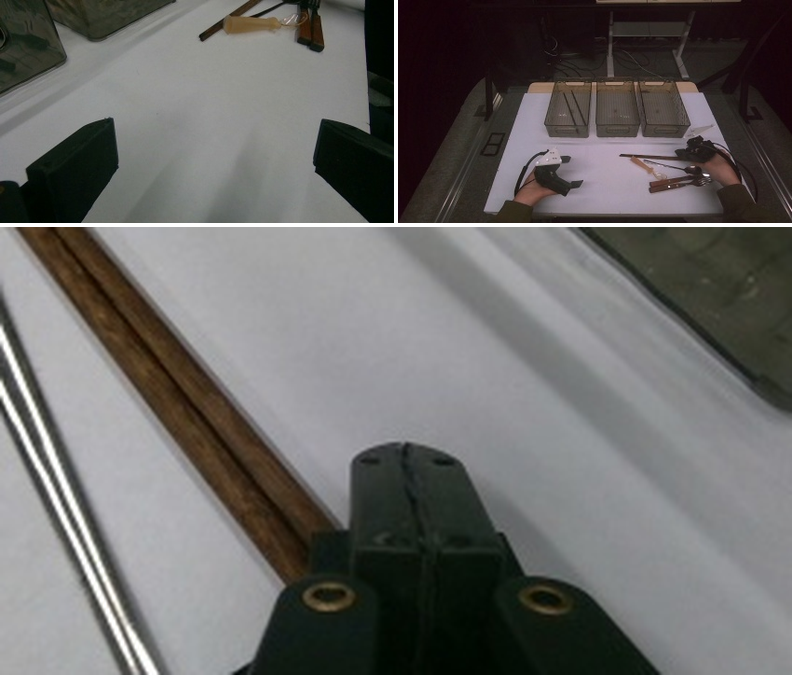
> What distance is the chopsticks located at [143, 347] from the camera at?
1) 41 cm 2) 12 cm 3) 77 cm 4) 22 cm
2
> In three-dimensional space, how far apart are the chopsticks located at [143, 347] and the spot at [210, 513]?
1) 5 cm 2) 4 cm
2
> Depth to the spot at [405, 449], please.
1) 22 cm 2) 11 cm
2
